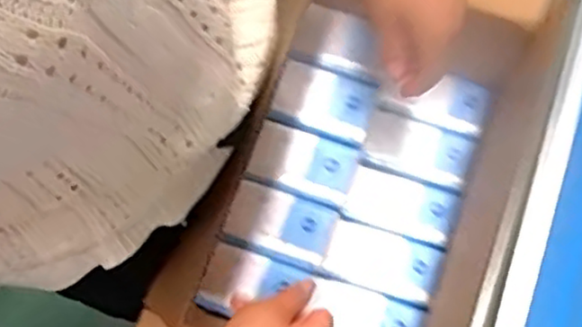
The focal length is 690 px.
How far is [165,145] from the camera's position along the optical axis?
0.367m

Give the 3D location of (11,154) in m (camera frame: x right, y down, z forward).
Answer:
(-0.100, -0.003, 0.254)

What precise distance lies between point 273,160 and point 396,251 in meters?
0.174

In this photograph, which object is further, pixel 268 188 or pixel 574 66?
pixel 268 188

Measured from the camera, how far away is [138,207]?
0.419 metres

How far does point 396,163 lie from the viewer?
2.473 feet

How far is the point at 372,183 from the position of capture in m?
0.759

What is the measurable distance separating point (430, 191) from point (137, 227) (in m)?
0.390

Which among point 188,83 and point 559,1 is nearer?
point 188,83

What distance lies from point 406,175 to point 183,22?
0.476 metres

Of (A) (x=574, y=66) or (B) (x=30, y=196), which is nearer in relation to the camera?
(B) (x=30, y=196)

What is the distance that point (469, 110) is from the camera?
0.737m

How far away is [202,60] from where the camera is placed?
33.8cm

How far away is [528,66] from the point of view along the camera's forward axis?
0.586 m

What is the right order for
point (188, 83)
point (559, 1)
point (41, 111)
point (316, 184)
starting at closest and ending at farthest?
1. point (41, 111)
2. point (188, 83)
3. point (559, 1)
4. point (316, 184)

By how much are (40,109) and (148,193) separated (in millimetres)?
165

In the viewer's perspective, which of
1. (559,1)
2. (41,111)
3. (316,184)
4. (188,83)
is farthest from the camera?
(316,184)

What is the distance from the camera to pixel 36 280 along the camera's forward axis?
1.477ft

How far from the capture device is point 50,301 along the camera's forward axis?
1401 mm

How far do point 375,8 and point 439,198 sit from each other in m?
0.323

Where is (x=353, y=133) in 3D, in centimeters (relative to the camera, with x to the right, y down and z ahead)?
(6.1, -2.9, 67.3)

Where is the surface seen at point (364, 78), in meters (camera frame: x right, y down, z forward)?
(0.072, -0.083, 0.673)

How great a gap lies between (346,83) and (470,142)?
15.9cm
